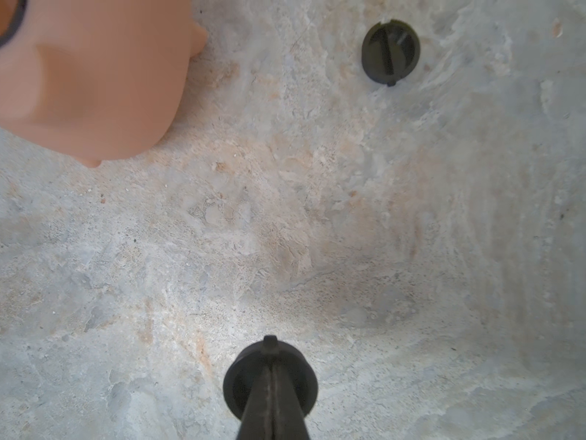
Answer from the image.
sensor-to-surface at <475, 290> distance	17.7 centimetres
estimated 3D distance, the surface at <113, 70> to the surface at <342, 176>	13.6 centimetres
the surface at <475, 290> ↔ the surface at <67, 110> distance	24.0 centimetres
